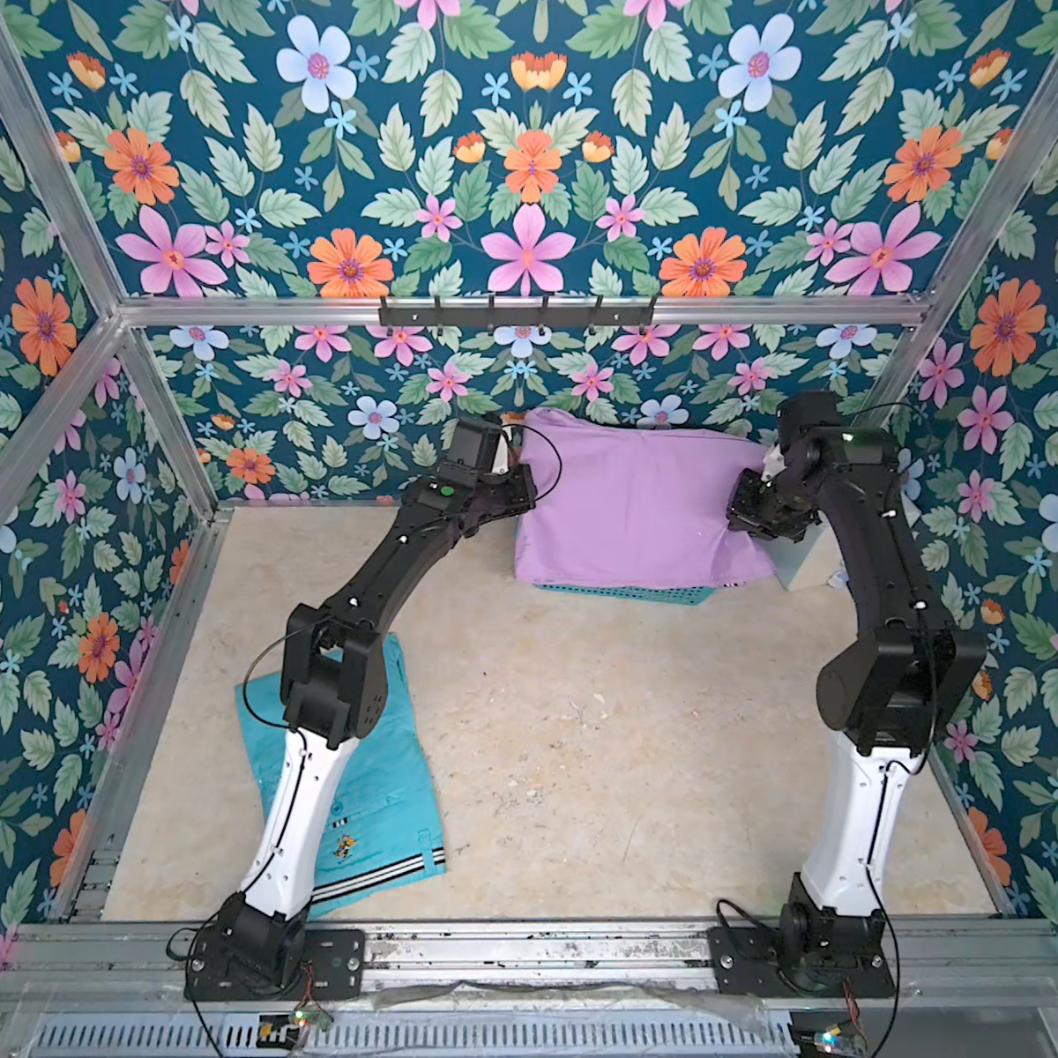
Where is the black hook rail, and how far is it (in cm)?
(438, 316), 94.3 cm
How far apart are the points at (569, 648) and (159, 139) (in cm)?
88.4
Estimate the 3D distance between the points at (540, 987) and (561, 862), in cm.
13.9
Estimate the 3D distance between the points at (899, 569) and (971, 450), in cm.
47.4
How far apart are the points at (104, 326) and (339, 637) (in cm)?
63.5
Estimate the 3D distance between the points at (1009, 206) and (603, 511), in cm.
63.7
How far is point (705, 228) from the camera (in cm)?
88.0
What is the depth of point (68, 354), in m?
0.872
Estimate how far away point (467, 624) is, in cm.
106.2
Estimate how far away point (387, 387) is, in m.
1.077
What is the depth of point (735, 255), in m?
0.907
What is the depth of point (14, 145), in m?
0.772
